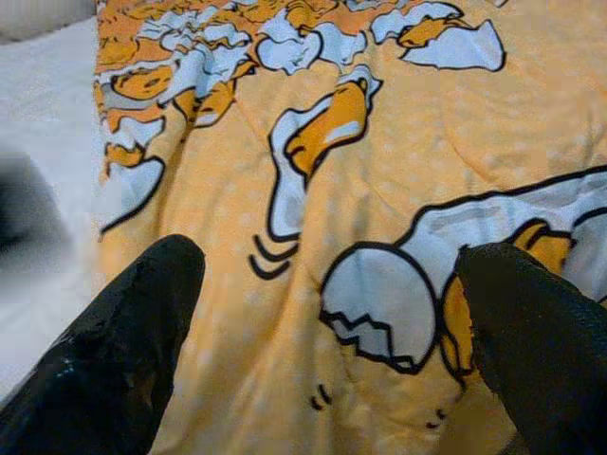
3D dist point (x=65, y=14) to point (x=231, y=228) (centimeters) = 106.3
measured distance point (x=602, y=130) to point (x=117, y=326) (centimeters) = 42.5
point (x=117, y=326) observed depth (centimeters) = 6.2
range to point (x=231, y=228) (centimeters) = 31.8
